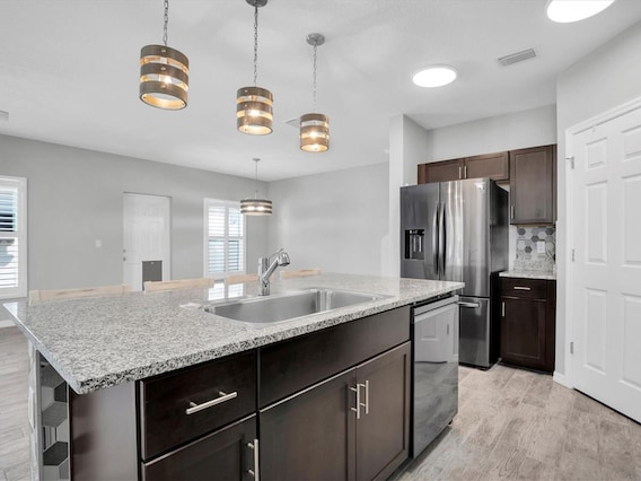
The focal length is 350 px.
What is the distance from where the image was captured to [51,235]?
5.15 metres

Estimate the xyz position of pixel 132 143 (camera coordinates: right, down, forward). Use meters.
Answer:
(-2.73, -1.41, 5.18)

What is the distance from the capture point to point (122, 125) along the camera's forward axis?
4368 millimetres

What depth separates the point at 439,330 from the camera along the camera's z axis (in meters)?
1.99

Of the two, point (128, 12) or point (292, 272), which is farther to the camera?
point (292, 272)

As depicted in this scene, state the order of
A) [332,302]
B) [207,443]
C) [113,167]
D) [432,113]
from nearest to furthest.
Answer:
[207,443] < [332,302] < [432,113] < [113,167]

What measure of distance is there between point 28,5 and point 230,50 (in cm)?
119

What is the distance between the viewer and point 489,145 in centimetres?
393

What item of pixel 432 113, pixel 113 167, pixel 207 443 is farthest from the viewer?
pixel 113 167

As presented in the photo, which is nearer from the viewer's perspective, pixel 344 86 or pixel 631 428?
pixel 631 428

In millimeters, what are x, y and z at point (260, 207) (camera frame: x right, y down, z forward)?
(-979, -546, 5728)

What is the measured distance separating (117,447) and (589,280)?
10.2 feet

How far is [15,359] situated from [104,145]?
10.1 feet

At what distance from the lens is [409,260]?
12.0ft

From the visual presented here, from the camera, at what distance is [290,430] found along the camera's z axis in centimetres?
115

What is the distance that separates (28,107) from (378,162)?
15.9ft

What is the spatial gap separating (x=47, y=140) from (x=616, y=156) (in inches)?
257

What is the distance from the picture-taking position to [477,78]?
3.01 m

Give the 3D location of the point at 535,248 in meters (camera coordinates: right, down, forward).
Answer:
(2.29, 0.09, 3.59)

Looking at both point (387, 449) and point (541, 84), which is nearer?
point (387, 449)

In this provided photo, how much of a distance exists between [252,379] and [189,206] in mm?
6273

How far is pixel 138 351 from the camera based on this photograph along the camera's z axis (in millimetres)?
899

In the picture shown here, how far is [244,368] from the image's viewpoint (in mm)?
1013
